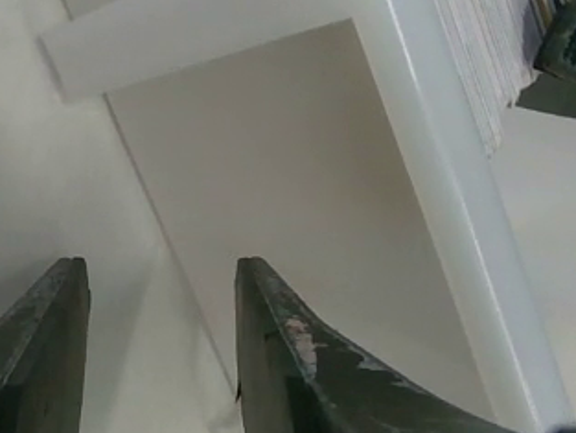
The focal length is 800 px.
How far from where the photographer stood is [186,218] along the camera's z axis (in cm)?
16.1

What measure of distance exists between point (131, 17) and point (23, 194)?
0.139 feet

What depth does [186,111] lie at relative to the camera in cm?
14.6

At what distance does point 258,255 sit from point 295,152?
28 millimetres

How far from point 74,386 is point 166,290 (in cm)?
5.0

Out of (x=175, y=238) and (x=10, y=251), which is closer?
(x=10, y=251)

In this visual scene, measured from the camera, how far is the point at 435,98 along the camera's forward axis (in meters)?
0.105

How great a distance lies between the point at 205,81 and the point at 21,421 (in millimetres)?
77

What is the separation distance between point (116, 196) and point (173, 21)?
2.03 inches

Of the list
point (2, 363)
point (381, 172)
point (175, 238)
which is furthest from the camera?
point (175, 238)

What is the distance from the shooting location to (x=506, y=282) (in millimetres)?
117

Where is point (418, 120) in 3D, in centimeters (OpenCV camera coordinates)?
(1.6, -1.2, 10.5)

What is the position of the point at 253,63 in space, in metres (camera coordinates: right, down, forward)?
(-0.006, -0.025, 0.128)

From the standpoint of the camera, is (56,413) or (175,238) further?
(175,238)

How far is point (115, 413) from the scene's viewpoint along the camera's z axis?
0.519 ft

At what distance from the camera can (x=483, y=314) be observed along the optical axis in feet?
0.377

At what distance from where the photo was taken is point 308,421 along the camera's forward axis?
0.262ft

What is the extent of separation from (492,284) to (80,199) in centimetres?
8.1

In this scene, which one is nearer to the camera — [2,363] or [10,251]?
[2,363]

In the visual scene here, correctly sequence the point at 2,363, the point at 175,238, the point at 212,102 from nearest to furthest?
the point at 2,363 < the point at 212,102 < the point at 175,238

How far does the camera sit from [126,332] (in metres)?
0.161

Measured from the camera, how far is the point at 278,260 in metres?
0.149

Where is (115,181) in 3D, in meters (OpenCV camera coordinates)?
(-0.036, -0.007, 0.160)
